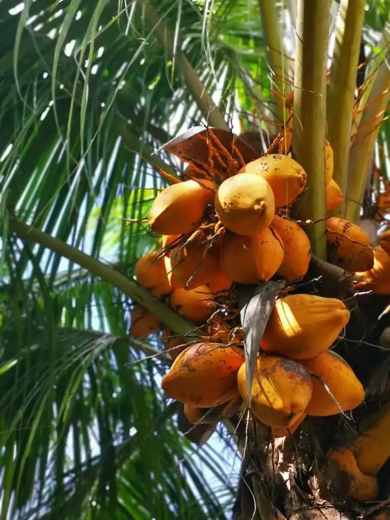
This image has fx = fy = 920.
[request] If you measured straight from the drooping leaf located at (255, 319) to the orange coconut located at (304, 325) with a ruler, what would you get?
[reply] 12.4 cm
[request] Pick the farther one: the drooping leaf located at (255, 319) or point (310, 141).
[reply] Point (310, 141)
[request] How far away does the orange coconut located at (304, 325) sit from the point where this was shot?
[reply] 194.9 cm
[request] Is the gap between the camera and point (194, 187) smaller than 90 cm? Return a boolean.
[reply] False
